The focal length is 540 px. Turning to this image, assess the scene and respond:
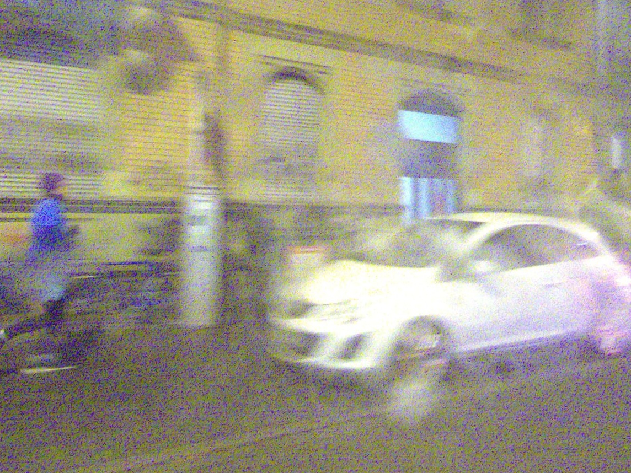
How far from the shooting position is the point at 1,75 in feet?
21.6

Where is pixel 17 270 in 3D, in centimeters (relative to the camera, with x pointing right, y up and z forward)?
(-258, -28, 485)

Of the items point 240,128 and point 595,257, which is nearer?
point 595,257

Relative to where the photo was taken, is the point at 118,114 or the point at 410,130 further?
the point at 410,130

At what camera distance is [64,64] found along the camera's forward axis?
22.6ft

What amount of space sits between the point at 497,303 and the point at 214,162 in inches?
174

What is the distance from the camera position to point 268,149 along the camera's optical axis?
27.4 feet

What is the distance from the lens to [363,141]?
8956mm

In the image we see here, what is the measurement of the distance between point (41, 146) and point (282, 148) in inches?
131

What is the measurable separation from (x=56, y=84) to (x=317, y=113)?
3.75 metres

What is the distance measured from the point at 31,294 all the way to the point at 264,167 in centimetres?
406

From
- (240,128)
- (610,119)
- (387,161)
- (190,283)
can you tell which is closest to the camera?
(190,283)

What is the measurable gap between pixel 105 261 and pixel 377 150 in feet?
15.1

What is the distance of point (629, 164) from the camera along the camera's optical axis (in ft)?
41.8

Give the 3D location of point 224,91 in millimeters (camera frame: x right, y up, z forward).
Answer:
(-1308, 2003, 7768)

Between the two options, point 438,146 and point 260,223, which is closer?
point 260,223

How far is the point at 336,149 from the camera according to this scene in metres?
8.71

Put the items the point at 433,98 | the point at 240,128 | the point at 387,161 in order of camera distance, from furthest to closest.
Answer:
the point at 433,98 → the point at 387,161 → the point at 240,128

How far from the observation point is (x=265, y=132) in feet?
27.3

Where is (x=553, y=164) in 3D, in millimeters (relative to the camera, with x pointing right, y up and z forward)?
(5092, 1477, 11372)

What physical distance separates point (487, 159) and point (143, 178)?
21.1 feet

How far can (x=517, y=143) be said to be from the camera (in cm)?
1074

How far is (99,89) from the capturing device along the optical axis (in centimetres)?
704
